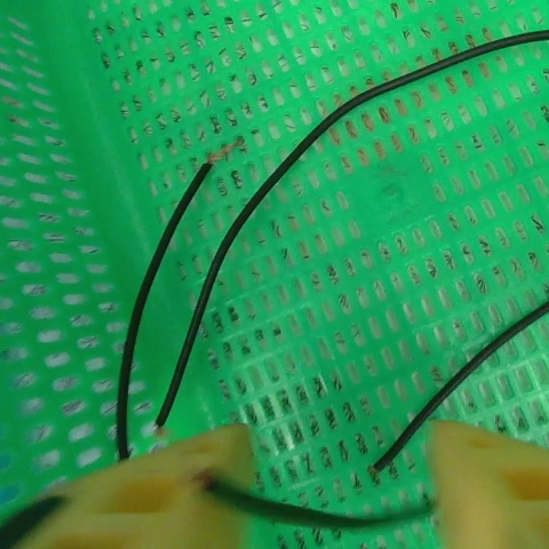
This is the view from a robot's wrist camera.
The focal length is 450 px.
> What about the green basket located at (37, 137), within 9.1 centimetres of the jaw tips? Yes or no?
No
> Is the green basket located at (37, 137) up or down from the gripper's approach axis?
Up
